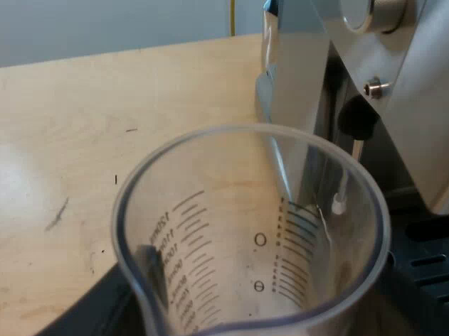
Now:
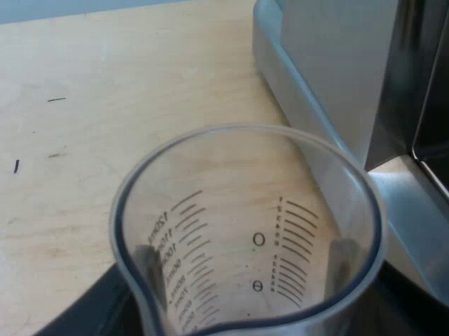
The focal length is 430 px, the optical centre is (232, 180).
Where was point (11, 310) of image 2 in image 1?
hidden
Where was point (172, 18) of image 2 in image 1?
[201, 57]
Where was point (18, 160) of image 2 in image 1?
[116, 175]
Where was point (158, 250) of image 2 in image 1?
moved
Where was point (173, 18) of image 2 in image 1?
[202, 58]
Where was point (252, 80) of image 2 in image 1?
[254, 120]
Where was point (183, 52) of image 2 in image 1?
[210, 92]
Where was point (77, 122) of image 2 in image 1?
[146, 149]
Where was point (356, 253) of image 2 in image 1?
on the gripper
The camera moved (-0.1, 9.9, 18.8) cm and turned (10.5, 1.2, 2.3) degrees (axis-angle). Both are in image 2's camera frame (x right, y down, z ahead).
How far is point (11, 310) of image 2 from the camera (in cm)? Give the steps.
In image 1: hidden, so can't triangulate
Depth by eye ~ 19.8 cm
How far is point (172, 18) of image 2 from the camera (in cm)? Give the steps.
In image 1: (201, 57)
Lens distortion: small
With the camera's turn undone = (201, 57) rotated by (-10.5, -1.2, -2.3) degrees = (190, 140)
Disparity in y = 140 - 18 = 122 px
Pixels from centre = 140 - 180 = -40 px
Depth = (focal length * move down - pixels from centre * move ahead) / disparity = (430 * 9.9 - (-40) * 18.8) / 122 = (4257 - (-752)) / 122 = 5009 / 122 = 41.1 cm
